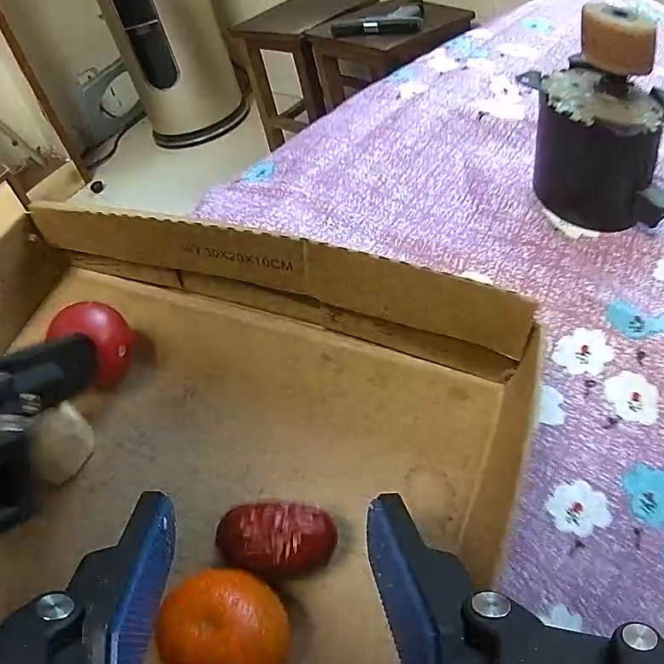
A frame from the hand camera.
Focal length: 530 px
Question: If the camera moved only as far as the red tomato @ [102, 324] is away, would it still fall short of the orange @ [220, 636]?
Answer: no

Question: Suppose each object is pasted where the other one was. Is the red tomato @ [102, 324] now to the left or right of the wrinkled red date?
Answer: right

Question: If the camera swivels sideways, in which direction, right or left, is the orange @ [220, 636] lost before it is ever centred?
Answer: right

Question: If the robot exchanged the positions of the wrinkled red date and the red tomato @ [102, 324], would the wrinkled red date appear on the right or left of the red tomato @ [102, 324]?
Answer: left

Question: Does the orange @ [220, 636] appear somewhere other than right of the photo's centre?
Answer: yes

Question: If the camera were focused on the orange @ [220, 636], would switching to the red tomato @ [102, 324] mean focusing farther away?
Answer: yes

